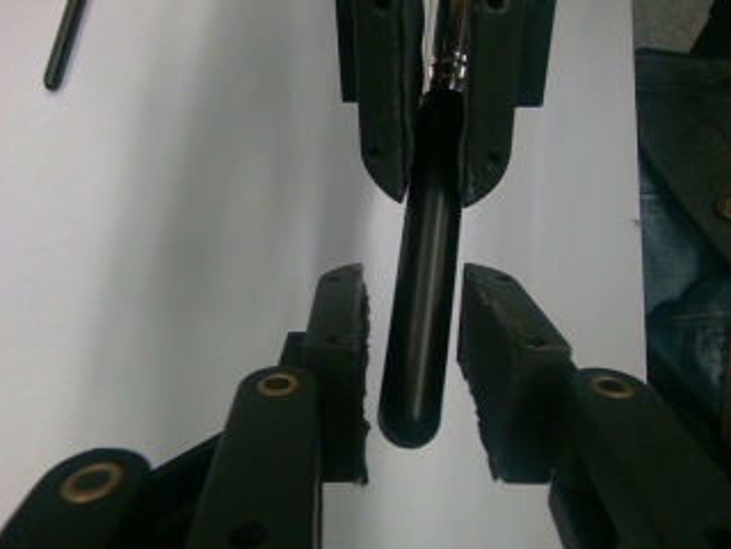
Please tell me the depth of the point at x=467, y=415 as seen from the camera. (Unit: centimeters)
~17cm.
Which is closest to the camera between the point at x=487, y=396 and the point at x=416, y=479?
The point at x=487, y=396.
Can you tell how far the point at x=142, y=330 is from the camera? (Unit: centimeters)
~18cm.
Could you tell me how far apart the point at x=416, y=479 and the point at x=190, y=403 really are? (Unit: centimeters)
~8cm.
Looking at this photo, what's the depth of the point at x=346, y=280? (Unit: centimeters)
~10cm.
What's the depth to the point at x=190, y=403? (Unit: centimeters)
~18cm.
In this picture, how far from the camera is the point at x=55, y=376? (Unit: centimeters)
~18cm.
